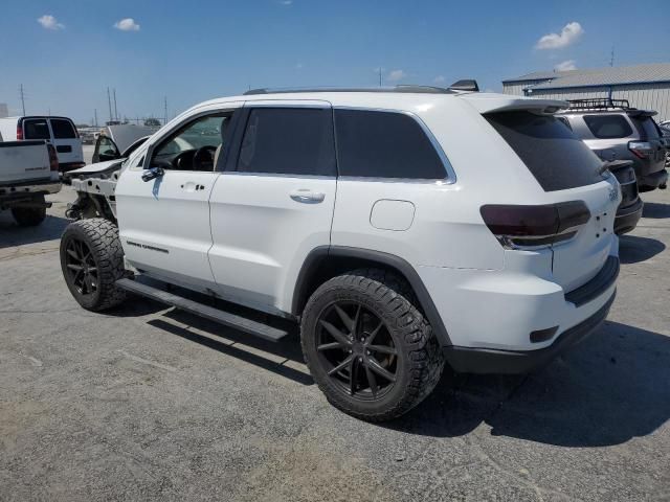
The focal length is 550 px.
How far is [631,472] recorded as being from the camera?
2.73 metres

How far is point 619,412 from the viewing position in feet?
10.9

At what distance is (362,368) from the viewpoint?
3291mm

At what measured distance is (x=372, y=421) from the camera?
323 centimetres

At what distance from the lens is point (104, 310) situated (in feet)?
17.0

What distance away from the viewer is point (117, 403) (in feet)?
11.5

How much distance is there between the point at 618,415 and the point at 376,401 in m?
1.46

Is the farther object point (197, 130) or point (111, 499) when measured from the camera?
point (197, 130)

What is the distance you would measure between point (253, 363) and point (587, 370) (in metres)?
2.38

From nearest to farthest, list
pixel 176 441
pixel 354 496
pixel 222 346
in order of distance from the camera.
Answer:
pixel 354 496
pixel 176 441
pixel 222 346

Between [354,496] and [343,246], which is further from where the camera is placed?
[343,246]

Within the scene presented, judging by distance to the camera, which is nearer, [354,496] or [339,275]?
[354,496]

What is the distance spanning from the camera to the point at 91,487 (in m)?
2.69

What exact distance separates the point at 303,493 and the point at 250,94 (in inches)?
106

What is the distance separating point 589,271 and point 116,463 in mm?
2765

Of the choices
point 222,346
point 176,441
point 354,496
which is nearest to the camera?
point 354,496

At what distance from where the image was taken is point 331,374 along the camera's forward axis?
10.9ft

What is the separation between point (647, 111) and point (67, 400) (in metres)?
9.92

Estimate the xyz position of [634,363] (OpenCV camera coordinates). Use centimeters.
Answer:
(216, 81, 398)

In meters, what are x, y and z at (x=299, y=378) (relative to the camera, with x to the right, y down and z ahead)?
(-0.24, 0.88, 3.83)

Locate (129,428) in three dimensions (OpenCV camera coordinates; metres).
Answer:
(-1.19, 1.03, 3.20)

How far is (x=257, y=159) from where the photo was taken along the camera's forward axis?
147 inches

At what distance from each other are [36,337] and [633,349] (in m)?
4.82
